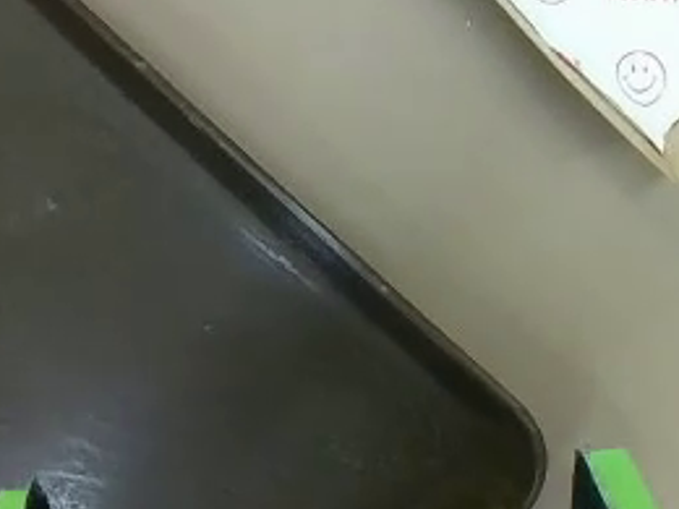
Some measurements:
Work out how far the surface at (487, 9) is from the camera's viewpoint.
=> 29.6 centimeters.
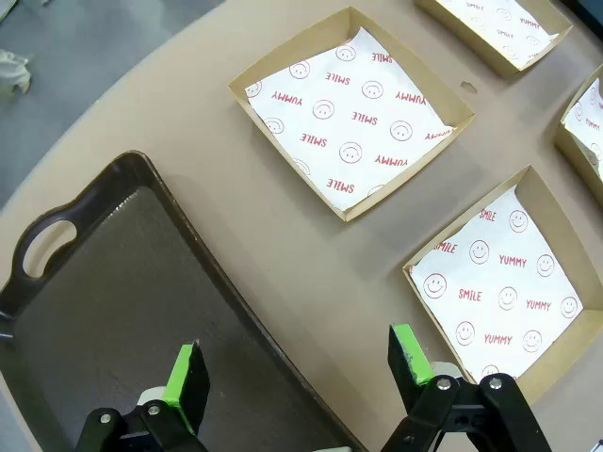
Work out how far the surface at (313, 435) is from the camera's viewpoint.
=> 22.2 centimeters.
